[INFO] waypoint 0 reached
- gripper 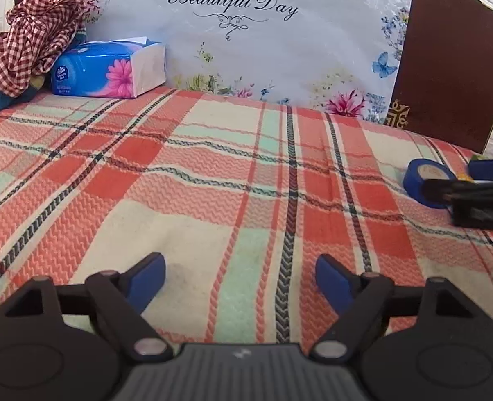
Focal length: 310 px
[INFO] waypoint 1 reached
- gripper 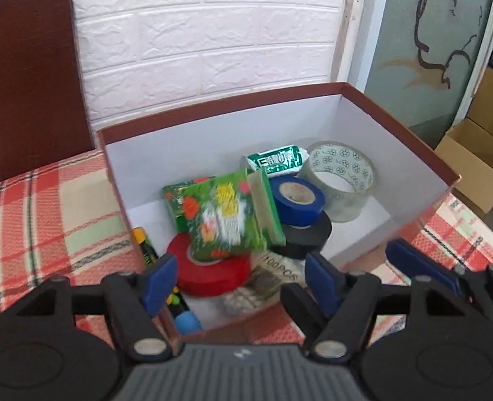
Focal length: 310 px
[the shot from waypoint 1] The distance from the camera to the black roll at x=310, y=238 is 26.5 cm.
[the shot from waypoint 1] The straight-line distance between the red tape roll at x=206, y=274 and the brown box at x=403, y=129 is 24.4 cm.
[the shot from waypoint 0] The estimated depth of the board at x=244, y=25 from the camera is 34.8 cm.
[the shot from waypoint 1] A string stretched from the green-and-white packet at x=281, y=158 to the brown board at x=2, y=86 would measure 33.9 cm.
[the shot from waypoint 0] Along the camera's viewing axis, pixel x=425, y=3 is 29.6 cm out.
